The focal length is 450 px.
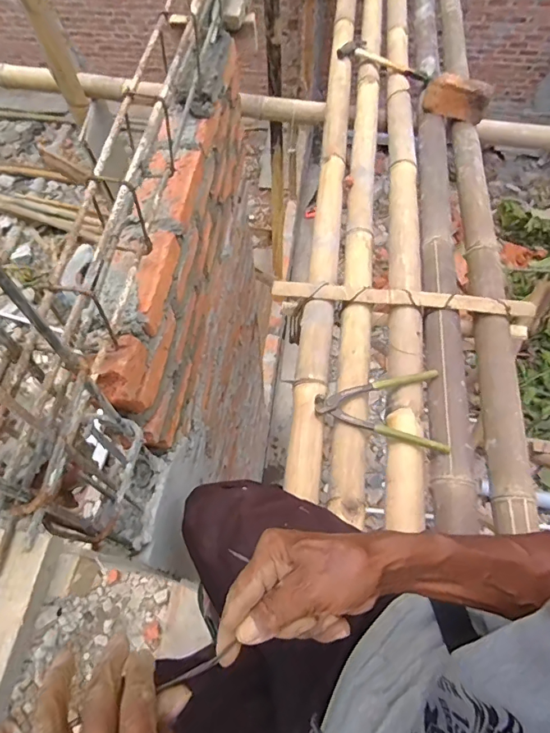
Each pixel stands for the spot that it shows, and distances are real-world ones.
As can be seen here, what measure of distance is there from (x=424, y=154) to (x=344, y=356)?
25.92 inches

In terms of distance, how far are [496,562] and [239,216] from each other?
102.6 cm

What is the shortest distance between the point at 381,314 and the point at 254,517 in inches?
19.30

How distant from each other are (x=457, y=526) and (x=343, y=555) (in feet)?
1.423

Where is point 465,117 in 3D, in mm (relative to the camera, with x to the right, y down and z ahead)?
(497, -649, 1164)

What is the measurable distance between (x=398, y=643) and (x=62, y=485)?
0.497 meters

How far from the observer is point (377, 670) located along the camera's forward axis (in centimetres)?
45.9

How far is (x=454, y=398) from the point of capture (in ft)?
2.478

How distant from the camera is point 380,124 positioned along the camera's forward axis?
1285 mm

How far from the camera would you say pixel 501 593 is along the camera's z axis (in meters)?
0.357

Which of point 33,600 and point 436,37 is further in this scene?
point 436,37

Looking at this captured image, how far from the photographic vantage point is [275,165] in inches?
96.52

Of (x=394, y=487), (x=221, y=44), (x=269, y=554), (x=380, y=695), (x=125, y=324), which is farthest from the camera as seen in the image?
(x=221, y=44)

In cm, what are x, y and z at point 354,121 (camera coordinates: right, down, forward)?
(22.4, -68.7, 125.1)

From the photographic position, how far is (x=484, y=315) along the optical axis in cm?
84.4

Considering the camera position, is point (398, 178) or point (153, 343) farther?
point (398, 178)

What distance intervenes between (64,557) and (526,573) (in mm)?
410

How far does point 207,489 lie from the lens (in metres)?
0.695

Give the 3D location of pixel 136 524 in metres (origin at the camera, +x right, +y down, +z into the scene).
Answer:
(-0.209, 0.238, 0.672)

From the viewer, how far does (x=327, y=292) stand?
0.874m

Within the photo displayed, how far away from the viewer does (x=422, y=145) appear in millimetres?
1167

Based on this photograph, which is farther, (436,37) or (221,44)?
(436,37)

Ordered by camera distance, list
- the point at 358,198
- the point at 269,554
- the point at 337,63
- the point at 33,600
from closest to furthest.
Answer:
the point at 269,554, the point at 33,600, the point at 358,198, the point at 337,63
